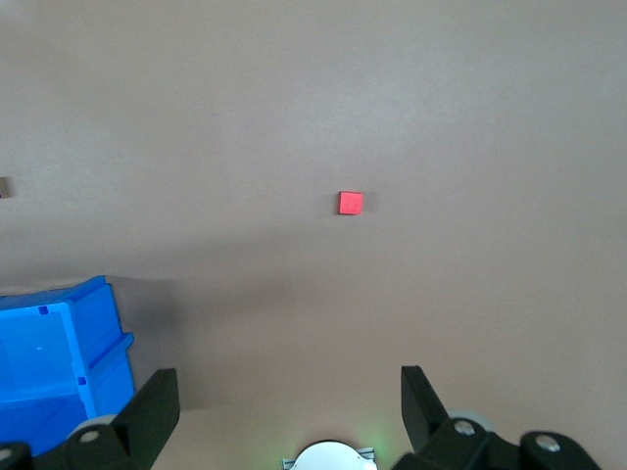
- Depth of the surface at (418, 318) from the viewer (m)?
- around 0.699 m
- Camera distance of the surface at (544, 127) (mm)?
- around 636 mm
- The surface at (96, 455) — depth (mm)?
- around 96 mm
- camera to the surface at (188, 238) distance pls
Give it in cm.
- around 67.5 cm
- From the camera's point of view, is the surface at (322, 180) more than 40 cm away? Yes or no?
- yes
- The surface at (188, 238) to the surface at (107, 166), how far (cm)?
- around 18.5 cm
